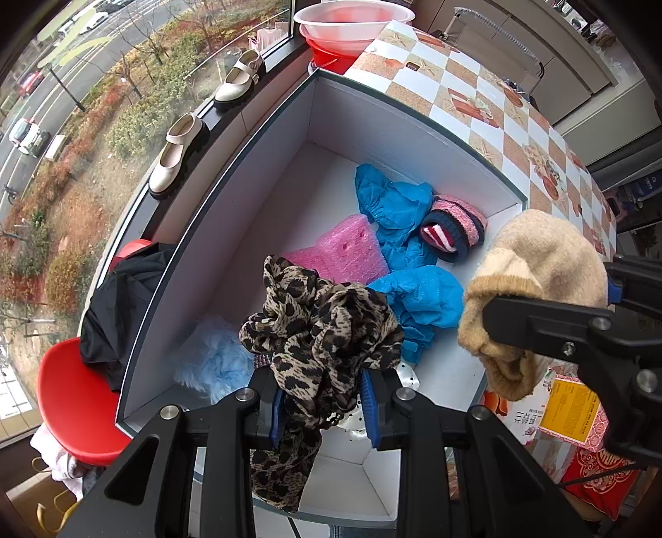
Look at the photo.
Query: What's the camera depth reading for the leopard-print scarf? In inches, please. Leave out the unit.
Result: 3.5
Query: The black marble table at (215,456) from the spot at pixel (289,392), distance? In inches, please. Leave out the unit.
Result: Not in this picture.
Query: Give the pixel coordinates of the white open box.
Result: (289,137)
